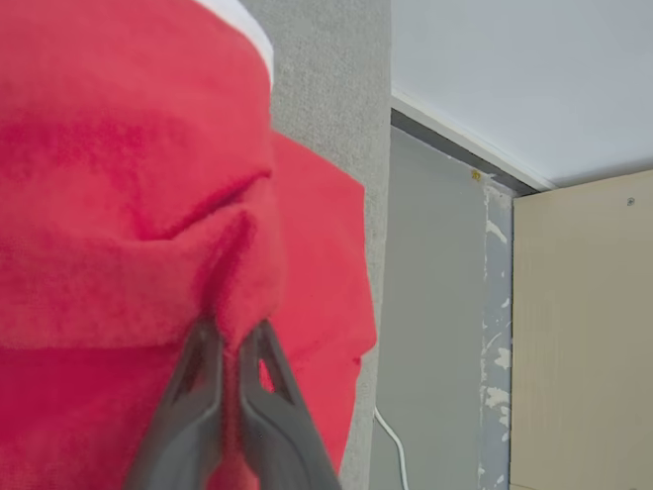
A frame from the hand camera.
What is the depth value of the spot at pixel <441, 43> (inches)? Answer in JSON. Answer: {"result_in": 25.5}
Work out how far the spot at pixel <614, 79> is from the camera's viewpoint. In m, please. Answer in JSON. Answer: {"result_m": 0.696}
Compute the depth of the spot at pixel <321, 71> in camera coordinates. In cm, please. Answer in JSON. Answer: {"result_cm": 27.0}
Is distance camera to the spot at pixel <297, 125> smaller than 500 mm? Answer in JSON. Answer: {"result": true}
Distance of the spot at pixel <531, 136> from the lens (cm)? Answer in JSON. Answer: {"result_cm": 81.3}
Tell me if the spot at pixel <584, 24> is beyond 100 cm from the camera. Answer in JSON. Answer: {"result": false}
